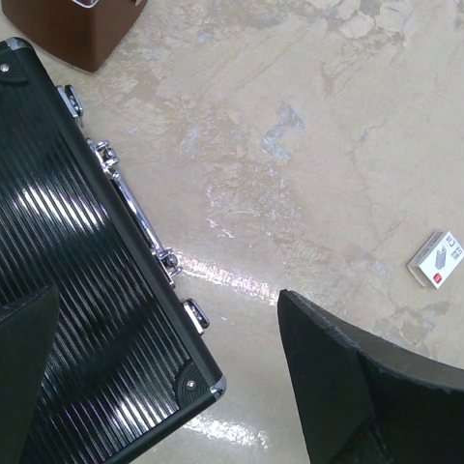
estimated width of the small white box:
3.5 cm.
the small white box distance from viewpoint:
36.4 cm.
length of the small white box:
5.7 cm.
